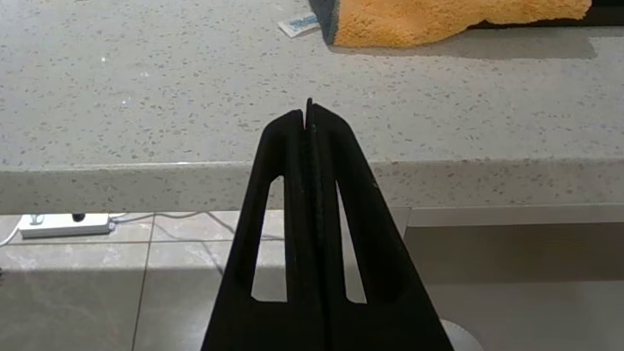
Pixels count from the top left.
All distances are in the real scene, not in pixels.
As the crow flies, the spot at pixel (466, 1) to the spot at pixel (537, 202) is 14.1 centimetres.
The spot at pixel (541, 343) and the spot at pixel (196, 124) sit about 53.6 centimetres from each other.
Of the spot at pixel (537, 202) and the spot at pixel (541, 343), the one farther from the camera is the spot at pixel (541, 343).
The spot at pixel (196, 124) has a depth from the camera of 32.9 centimetres.
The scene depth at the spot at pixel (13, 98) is 33.9 centimetres.
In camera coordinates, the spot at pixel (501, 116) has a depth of 34.8 centimetres.
